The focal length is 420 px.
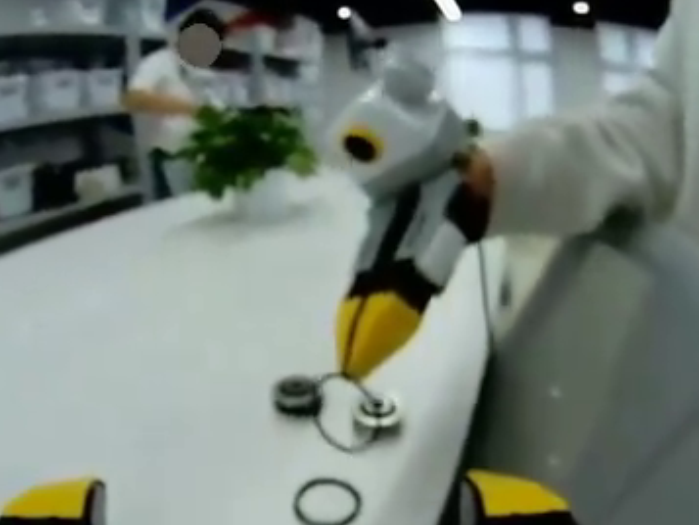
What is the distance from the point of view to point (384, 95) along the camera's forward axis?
241 millimetres

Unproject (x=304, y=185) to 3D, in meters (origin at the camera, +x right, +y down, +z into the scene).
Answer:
(-0.171, -0.303, 1.603)

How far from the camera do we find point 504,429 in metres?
0.32

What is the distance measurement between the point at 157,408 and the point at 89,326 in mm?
243

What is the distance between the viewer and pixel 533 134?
0.29m

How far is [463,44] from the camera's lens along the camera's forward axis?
4822 mm

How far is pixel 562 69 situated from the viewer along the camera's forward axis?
173.01 inches

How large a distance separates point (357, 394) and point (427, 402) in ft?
0.21

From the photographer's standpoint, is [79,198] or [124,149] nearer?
[79,198]

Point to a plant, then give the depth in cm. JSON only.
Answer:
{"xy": [241, 151], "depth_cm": 94.4}

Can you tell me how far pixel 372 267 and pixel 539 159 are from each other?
157 mm

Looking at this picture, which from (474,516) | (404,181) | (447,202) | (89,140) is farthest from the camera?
(89,140)

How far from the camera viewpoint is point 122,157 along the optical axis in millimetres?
2818

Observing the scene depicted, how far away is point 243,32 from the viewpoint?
3.38 metres

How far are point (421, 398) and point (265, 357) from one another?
0.17 metres

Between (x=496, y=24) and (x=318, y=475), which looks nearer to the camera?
(x=318, y=475)

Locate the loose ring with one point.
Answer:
[326,502]

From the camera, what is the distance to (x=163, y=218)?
1.15 metres

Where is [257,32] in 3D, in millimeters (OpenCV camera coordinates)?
(-766, -2168, 3398)
